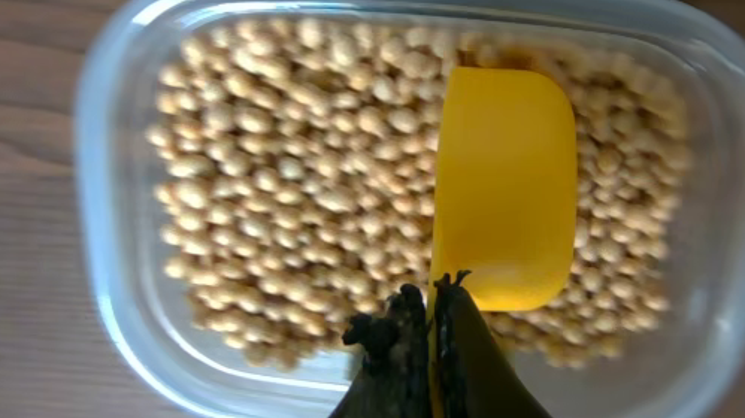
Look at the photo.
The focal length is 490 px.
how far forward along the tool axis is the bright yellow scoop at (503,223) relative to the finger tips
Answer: That'd be 24 mm.
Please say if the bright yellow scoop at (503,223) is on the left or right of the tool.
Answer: Right!
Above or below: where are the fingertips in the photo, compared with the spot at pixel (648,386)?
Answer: In the photo, the fingertips are above the spot at pixel (648,386).
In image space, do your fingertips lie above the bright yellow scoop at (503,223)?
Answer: No.
